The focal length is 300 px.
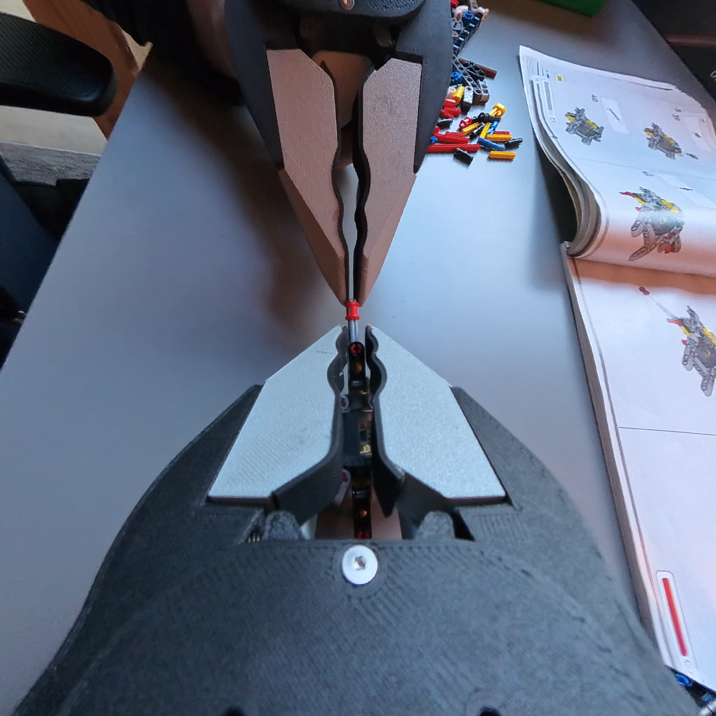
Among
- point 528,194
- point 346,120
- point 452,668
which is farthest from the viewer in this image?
point 528,194

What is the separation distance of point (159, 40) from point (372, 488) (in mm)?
348

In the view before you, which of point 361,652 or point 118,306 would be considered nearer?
point 361,652

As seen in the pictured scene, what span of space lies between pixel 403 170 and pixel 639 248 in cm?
18.4

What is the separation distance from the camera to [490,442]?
7.7 cm

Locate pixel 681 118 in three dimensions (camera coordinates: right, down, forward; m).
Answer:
(0.337, -0.250, 0.313)

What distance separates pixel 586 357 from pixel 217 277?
0.242 meters

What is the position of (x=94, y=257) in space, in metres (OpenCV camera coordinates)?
(-0.154, -0.059, 0.176)

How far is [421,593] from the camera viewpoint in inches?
1.83

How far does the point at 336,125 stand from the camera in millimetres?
124

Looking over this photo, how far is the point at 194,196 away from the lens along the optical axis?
0.200 m

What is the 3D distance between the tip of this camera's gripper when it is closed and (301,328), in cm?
4.3

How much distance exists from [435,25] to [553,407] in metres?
0.198

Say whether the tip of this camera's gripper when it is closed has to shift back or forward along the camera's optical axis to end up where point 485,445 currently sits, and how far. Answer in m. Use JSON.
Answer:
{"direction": "back", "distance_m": 0.077}

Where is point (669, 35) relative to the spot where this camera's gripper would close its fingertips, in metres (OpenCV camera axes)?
(0.380, -0.378, 0.213)

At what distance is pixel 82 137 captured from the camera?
105.2 cm

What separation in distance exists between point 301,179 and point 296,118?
22 millimetres

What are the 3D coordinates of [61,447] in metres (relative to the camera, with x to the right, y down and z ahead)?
(-0.140, 0.042, 0.142)

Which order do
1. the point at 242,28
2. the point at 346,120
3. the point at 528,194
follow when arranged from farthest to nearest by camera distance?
1. the point at 528,194
2. the point at 346,120
3. the point at 242,28

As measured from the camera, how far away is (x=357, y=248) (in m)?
0.146

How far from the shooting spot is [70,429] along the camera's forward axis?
0.145m

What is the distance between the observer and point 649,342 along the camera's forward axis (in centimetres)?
20.5

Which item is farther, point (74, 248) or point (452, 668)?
point (74, 248)

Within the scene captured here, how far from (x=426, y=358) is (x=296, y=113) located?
135 millimetres

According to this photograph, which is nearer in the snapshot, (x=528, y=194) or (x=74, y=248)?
(x=74, y=248)

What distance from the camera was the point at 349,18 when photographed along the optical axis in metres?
0.116

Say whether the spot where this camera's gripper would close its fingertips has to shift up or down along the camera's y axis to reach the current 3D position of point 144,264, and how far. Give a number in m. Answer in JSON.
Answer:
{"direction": "up", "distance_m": 0.041}
